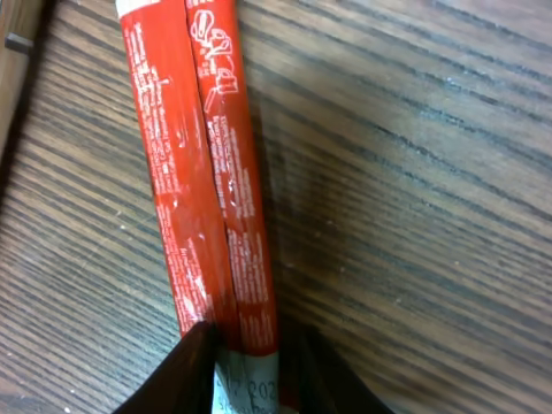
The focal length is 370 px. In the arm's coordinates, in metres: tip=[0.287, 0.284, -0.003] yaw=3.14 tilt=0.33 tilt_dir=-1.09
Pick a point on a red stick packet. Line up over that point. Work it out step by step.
Red stick packet: at (200, 173)
Going straight down, the gripper lands at: (258, 342)
Gap right in the image ~ -0.012 m
Gap up in the image ~ 0.043 m
Image right, in the arm's axes = (cos(yaw), sin(yaw)) = (cos(3.14), sin(3.14)) = (-1.000, 0.002)
Image up, in the arm's axes = (-sin(yaw), cos(yaw)) = (-0.002, -1.000)
Move = gap right * image right + gap up * image up = -0.012 * (-1.000, 0.002) + 0.043 * (-0.002, -1.000) = (0.012, -0.043) m
Target = tip + move = (0.287, 0.284) + (0.012, -0.043) = (0.299, 0.241) m
Distance to move = sqrt(0.012**2 + (-0.043)**2) = 0.045 m
Lined up already (within 0.02 m)? 0.045 >= 0.02, so no
